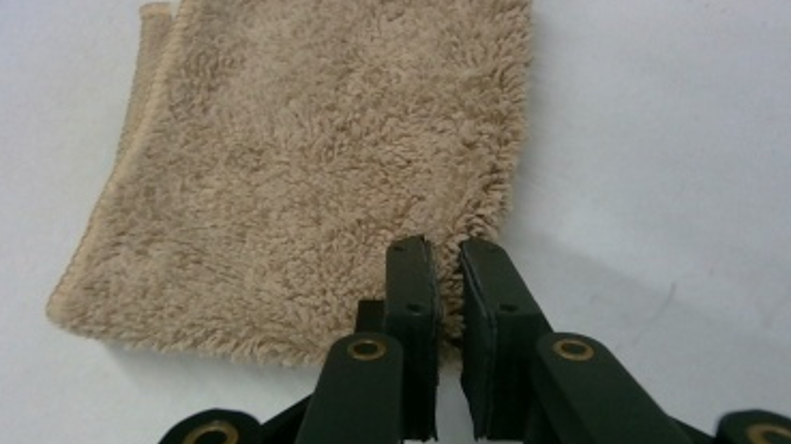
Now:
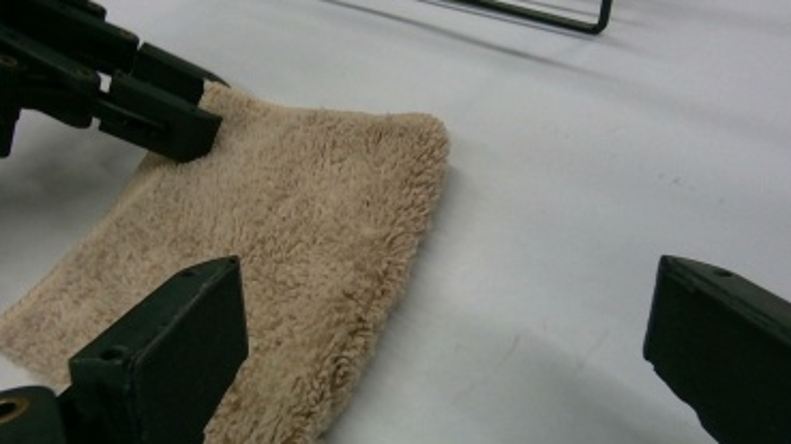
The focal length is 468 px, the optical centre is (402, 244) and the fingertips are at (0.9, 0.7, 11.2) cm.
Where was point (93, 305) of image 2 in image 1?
[168, 249]
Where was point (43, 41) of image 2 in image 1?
out of view
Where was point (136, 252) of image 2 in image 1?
[188, 181]
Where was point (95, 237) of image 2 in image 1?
[127, 173]
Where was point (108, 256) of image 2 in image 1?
[156, 192]
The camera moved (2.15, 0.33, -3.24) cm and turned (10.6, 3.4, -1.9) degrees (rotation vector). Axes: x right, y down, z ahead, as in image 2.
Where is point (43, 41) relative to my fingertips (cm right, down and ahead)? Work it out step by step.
Match in image 1: out of view, so can't triangulate
Depth ~ 19.2 cm
Right of the camera ~ -14.9 cm
Down from the camera ~ -8.4 cm
From the fingertips = (right, down, depth) - fingertips = (-14.9, -8.4, 19.2) - (0.9, 0.7, 11.2) = (-15.8, -9.1, 8.0) cm
Between the fingers? no
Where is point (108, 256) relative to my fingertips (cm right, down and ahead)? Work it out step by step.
Match in image 1: (156, 192)
Lens distortion: small
Corrected for the turn = (156, 192) rotated by (-10.6, -3.4, 1.9) degrees = (121, 270)
Parallax in y = 270 - 256 = 14 px
Pixels from centre = 270 - 244 = 26 px
Depth = (focal length * move down - pixels from centre * move ahead) / parallax = (468 * 0.33 - 26 * (-3.24)) / 14 = (154.44 - (-84.24)) / 14 = 238.68 / 14 = 17.0 cm
Right of the camera = (x - centre x) * depth / focal length = (108 - 402) * 17.0 / 468 = -10.7 cm
Down from the camera = (y - centre y) * depth / focal length = (256 - 244) * 17.0 / 468 = 0.4 cm
From the fingertips = (right, down, depth) - fingertips = (-10.7, 0.4, 17.0) - (0.9, 0.7, 11.2) = (-11.6, -0.3, 5.8) cm
Between the fingers? no
